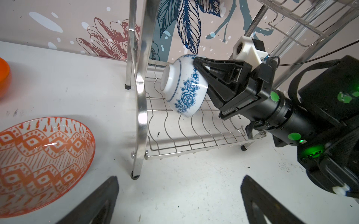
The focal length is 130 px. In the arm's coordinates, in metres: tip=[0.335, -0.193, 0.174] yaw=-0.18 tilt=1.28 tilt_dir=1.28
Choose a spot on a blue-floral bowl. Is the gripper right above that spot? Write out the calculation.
Blue-floral bowl: pixel (183, 91)
Spot straight below the gripper: (142, 217)
Gap right in the picture ≈ 0.017 m
Gap up in the picture ≈ 0.131 m
Picture right, in the arm's axes = (cos(yaw), sin(yaw)) = (cos(-0.18), sin(-0.18)) = (0.984, -0.179)
Picture up, in the arm's axes = (-sin(yaw), cos(yaw)) = (0.179, 0.984)
Move = gap right · picture right + gap up · picture up = 0.017 · (0.984, -0.179) + 0.131 · (0.179, 0.984) = (0.040, 0.126) m
New position = tip + move = (0.335, -0.193) + (0.040, 0.126) = (0.375, -0.067) m
Distance to move = √(0.040² + 0.126²) = 0.132 m
Lined up (within 0.02 m)? 0.132 ≥ 0.02, so no
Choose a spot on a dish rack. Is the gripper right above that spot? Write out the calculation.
Dish rack: pixel (140, 108)
Spot straight below the gripper: (142, 217)
Gap right in the picture ≈ -0.039 m
Gap up in the picture ≈ 0.076 m
Picture right, in the arm's axes = (cos(yaw), sin(yaw)) = (cos(-0.18), sin(-0.18)) = (0.984, -0.179)
Picture up, in the arm's axes = (-sin(yaw), cos(yaw)) = (0.179, 0.984)
Move = gap right · picture right + gap up · picture up = -0.039 · (0.984, -0.179) + 0.076 · (0.179, 0.984) = (-0.025, 0.082) m
New position = tip + move = (0.335, -0.193) + (-0.025, 0.082) = (0.310, -0.111) m
Distance to move = √((-0.025)² + 0.082²) = 0.086 m
Lined up (within 0.02 m)? 0.086 ≥ 0.02, so no
